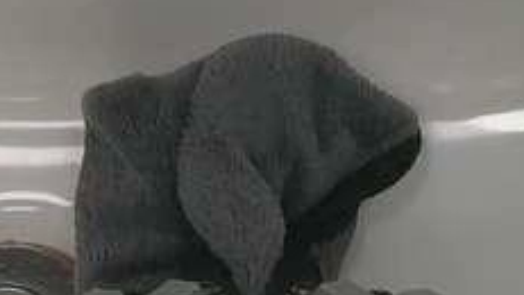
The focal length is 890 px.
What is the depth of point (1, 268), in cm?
24.0
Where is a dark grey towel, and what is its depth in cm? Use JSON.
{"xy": [227, 173], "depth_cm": 18.7}
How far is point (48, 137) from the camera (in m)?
0.25
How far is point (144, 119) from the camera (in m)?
0.20
